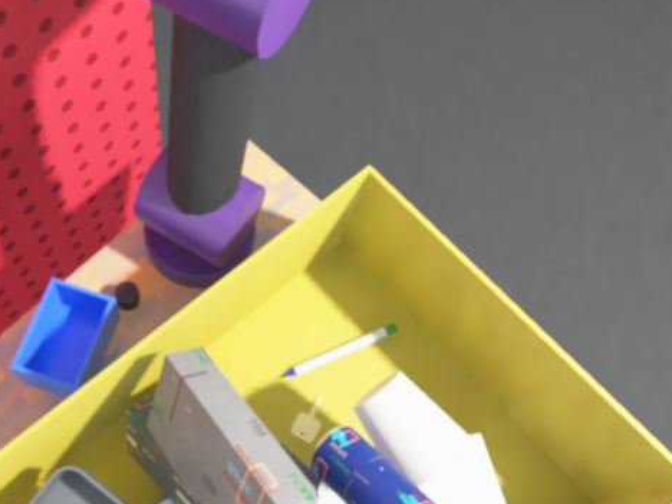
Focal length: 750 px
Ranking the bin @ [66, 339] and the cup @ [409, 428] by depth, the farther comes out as the bin.
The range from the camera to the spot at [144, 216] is 30 inches.
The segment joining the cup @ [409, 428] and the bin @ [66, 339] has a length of 15 inches.
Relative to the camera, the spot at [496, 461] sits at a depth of 33 inches.
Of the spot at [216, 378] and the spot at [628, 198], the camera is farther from the spot at [628, 198].
